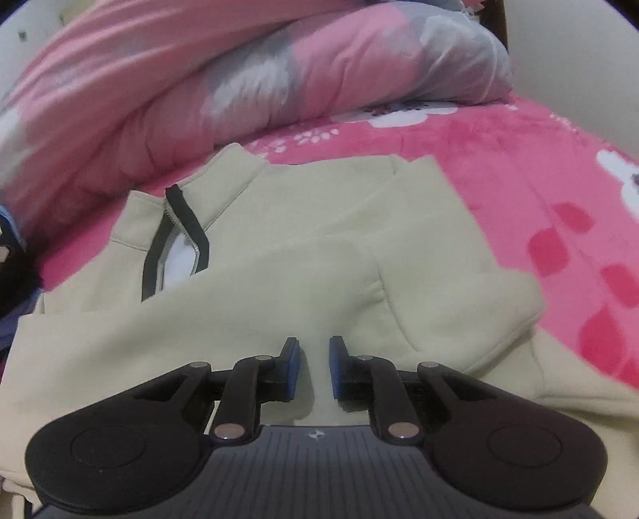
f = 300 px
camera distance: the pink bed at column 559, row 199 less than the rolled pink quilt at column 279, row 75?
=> yes
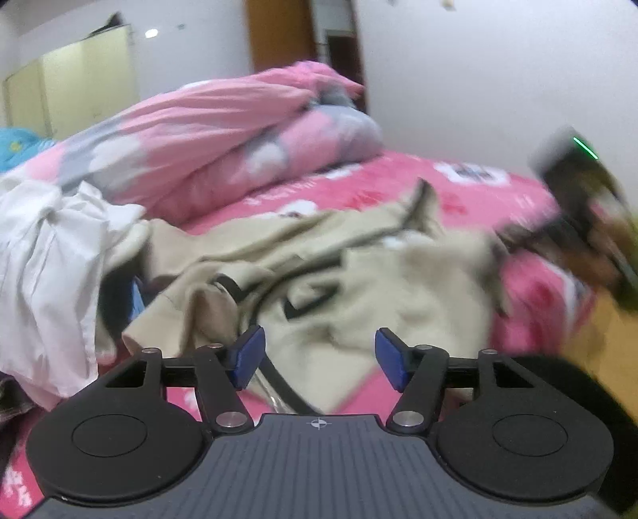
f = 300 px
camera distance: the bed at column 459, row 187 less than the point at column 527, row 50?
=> yes
